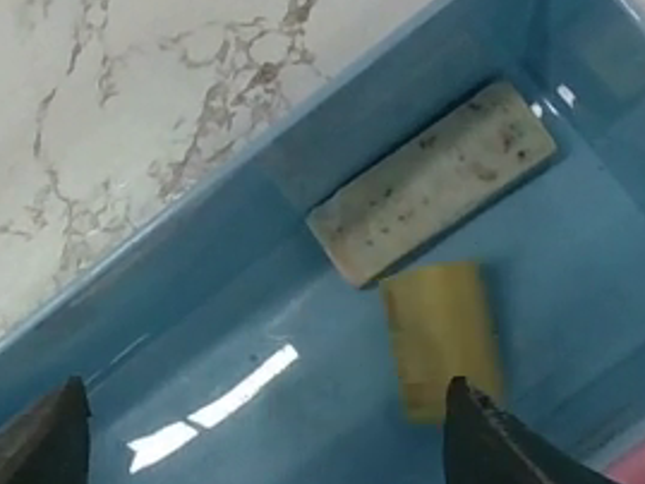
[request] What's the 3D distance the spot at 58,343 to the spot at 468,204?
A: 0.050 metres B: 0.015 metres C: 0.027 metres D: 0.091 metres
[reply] D
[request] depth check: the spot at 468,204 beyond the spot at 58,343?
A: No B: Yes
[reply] B
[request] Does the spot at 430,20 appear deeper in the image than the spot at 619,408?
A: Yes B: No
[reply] B
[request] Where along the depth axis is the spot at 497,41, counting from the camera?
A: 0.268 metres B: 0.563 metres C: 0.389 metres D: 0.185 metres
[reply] D
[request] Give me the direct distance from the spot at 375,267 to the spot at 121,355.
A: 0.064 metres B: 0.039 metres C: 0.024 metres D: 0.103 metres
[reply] A
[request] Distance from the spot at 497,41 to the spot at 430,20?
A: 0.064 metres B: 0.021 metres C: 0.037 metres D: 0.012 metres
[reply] C
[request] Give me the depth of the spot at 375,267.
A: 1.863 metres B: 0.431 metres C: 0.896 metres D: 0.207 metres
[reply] D
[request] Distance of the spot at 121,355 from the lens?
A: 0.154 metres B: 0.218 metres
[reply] B
